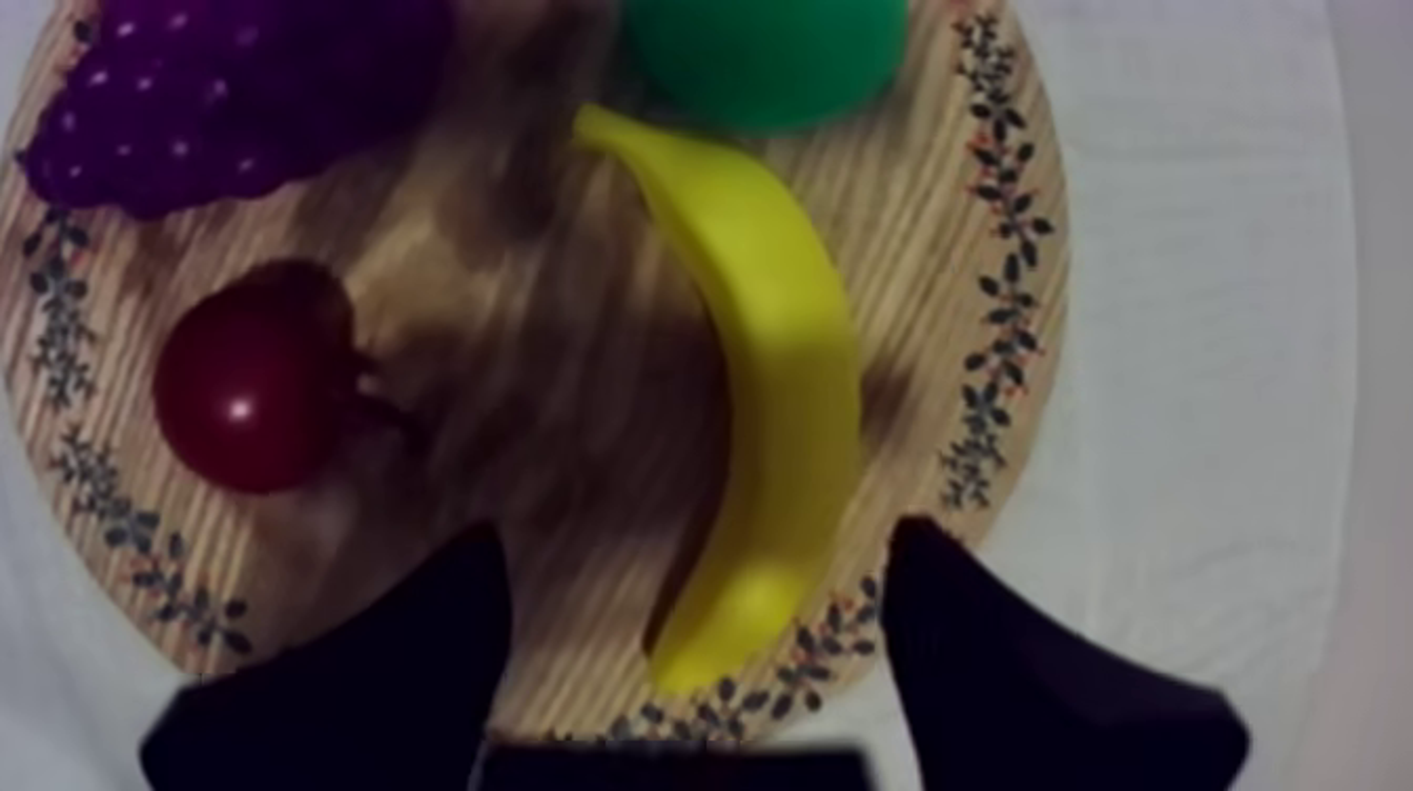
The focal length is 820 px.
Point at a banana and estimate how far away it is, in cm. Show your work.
Location: (728, 215)
Opposite edges: (701, 138), (772, 640)
Size in pixels = sqrt((772 - 701)**2 + (640 - 138)**2) = 507 px
Physical size ~ 12.2 cm
Distance = focal length * physical size / size in pixels = 820 * 12.2 / 507 = 19.7 cm
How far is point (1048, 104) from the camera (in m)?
0.222
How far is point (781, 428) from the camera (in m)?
0.188
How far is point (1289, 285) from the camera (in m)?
0.284
